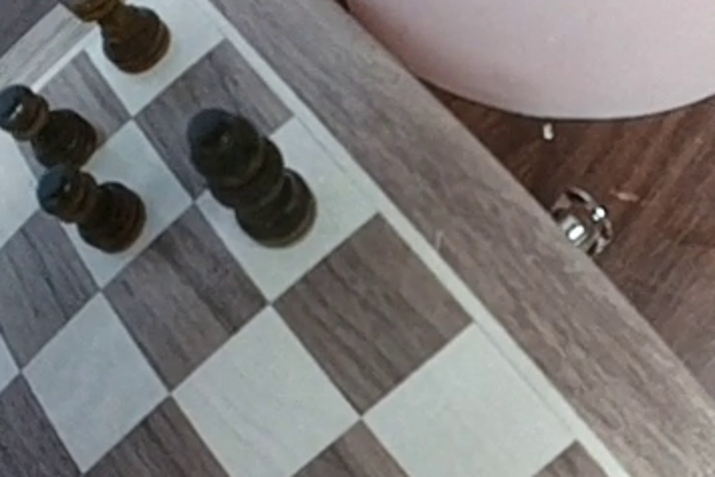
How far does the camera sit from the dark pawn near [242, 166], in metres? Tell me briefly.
0.107 m from the camera.
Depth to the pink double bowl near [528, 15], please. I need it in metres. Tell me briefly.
Maybe 0.132 m.
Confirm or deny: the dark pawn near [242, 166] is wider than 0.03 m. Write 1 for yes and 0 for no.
0
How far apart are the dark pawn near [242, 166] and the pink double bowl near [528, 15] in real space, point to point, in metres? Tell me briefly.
approx 0.069 m
